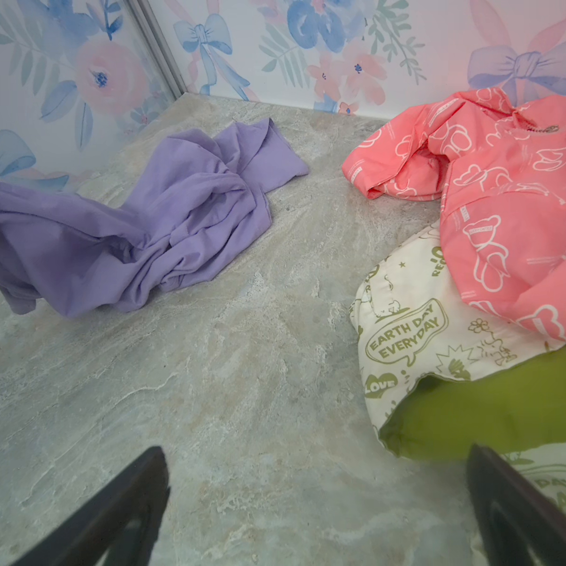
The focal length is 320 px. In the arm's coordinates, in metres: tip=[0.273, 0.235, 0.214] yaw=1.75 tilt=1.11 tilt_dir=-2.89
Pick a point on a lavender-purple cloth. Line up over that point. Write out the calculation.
Lavender-purple cloth: pixel (83, 254)
Spot straight below the gripper: (355, 507)
Gap right in the image ~ -0.297 m
Gap up in the image ~ 0.237 m
Image right, in the arm's axes = (cos(yaw), sin(yaw)) = (cos(1.75), sin(1.75)) = (-0.178, 0.984)
Image up, in the arm's axes = (-sin(yaw), cos(yaw)) = (-0.984, -0.178)
Move = gap right * image right + gap up * image up = -0.297 * (-0.178, 0.984) + 0.237 * (-0.984, -0.178) = (-0.180, -0.334) m
Target = tip + move = (0.273, 0.235) + (-0.180, -0.334) = (0.093, -0.099) m
Distance to move = sqrt((-0.180)**2 + (-0.334)**2) = 0.379 m
Lined up already (within 0.02 m)? 0.379 >= 0.02, so no
